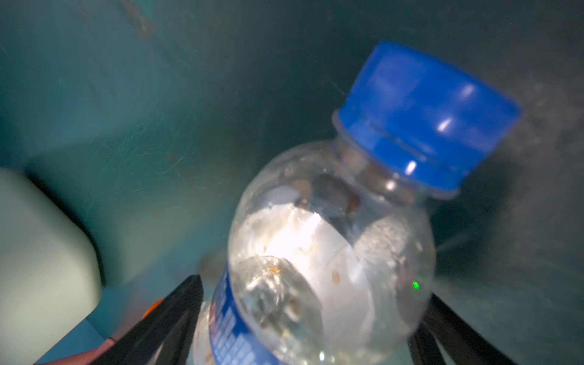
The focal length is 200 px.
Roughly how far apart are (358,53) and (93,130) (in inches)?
8.50

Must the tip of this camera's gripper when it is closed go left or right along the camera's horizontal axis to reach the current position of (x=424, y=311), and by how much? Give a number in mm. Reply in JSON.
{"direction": "right", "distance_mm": 44}

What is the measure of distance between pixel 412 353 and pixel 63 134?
311 mm

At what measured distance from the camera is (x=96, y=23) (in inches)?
4.90

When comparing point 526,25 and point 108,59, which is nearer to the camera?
point 526,25

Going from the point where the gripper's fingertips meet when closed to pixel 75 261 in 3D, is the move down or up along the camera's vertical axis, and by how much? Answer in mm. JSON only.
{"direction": "down", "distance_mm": 57}

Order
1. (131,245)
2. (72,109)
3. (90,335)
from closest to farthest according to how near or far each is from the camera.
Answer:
1. (72,109)
2. (131,245)
3. (90,335)

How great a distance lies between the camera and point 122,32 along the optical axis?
0.386 feet

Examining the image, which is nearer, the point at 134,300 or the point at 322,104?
the point at 322,104

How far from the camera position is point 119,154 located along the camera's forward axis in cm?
16.7

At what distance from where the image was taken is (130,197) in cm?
18.7

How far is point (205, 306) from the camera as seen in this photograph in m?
0.192

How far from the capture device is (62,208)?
0.926 ft

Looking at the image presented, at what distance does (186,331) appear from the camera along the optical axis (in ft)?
0.280

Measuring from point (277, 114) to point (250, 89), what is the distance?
17 mm

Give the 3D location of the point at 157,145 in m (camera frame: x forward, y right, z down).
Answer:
(0.142, -0.094, -0.014)

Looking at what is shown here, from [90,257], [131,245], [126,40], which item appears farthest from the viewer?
[90,257]

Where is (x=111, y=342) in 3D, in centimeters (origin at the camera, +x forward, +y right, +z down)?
(47.9, -42.6, 38.4)

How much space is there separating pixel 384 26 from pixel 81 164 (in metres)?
0.282

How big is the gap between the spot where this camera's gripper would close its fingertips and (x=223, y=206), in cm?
6.7

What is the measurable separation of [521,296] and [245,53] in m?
0.146

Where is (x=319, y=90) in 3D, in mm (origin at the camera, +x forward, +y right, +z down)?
(84, 11, -29)

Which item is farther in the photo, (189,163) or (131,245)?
(131,245)

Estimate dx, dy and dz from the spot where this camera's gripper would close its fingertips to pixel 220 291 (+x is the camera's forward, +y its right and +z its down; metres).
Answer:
(-0.023, -0.024, -0.010)

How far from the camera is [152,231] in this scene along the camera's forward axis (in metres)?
0.193

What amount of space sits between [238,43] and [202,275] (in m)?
0.178

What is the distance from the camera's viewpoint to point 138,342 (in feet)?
0.203
